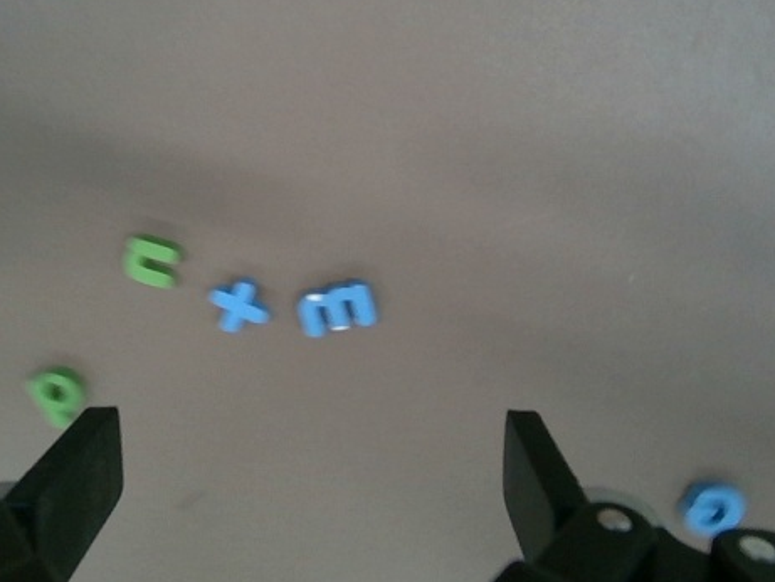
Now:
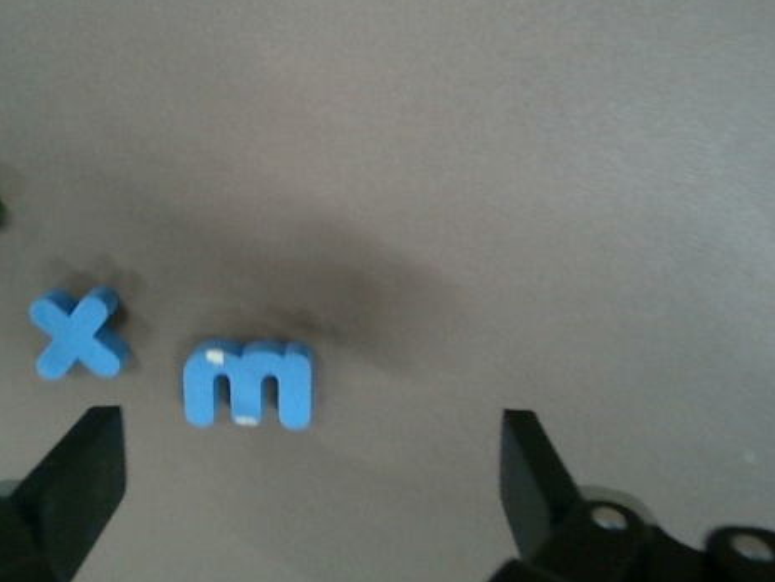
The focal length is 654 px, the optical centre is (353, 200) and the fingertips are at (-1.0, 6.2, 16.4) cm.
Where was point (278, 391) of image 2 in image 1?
[353, 307]
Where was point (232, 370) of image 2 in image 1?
[325, 302]
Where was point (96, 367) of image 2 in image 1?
[254, 319]
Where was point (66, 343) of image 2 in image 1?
[234, 311]
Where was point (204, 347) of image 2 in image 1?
[305, 294]
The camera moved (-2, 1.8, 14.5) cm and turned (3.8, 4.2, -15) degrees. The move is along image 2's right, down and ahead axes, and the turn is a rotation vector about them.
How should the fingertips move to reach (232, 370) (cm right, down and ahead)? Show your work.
Same point in image 1: (325, 302)
Lens distortion: small
Without the rotation = (325, 302) rotated by (-3.8, -4.2, 15) degrees = (245, 330)
Disparity in y = 330 - 370 = -40 px
Pixels from centre = 330 - 200 = 130 px
Depth = (focal length * move down - pixels from centre * move ahead) / disparity = (654 * 1.8 - 130 * 14.5) / (-40) = (1177.2 - 1885) / (-40) = -707.8 / (-40) = 17.7 cm
Right of the camera = (x - centre x) * depth / focal length = (232 - 353) * 17.7 / 654 = -3.3 cm
Down from the camera = (y - centre y) * depth / focal length = (370 - 200) * 17.7 / 654 = 4.6 cm
From the fingertips = (right, down, depth) - fingertips = (-3.3, 4.6, 17.7) - (-1.0, 6.2, 16.4) = (-2.3, -1.6, 1.3) cm
Between the fingers? maybe
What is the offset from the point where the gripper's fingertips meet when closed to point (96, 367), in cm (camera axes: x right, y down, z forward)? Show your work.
Same point in image 1: (254, 319)
Lens distortion: small
Without the rotation = (254, 319) rotated by (-3.8, -4.2, 15) degrees = (169, 329)
Disparity in x = 169 - 96 = 73 px
Pixels from centre = 169 - 353 = -184 px
Depth = (focal length * move right - pixels from centre * move ahead) / disparity = (654 * (-2) - (-184) * 14.5) / 73 = (-1308 - (-2668)) / 73 = 1360 / 73 = 18.6 cm
Right of the camera = (x - centre x) * depth / focal length = (96 - 353) * 18.6 / 654 = -7.3 cm
Down from the camera = (y - centre y) * depth / focal length = (367 - 200) * 18.6 / 654 = 4.7 cm
From the fingertips = (right, down, depth) - fingertips = (-7.3, 4.7, 18.6) - (-1.0, 6.2, 16.4) = (-6.3, -1.5, 2.2) cm
Between the fingers? no
